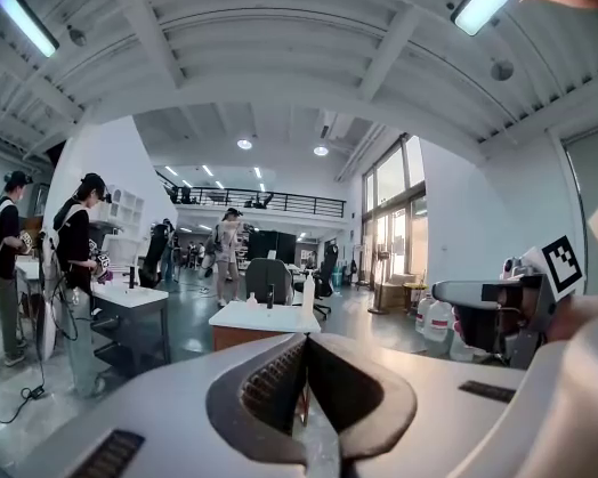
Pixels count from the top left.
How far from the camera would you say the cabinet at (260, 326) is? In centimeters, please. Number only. 86.0
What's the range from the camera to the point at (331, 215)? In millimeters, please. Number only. 6060
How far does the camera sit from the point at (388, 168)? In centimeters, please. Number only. 470.7
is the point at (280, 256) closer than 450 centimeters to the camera Yes.
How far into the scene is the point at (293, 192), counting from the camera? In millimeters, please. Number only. 5927
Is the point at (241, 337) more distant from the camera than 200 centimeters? No.
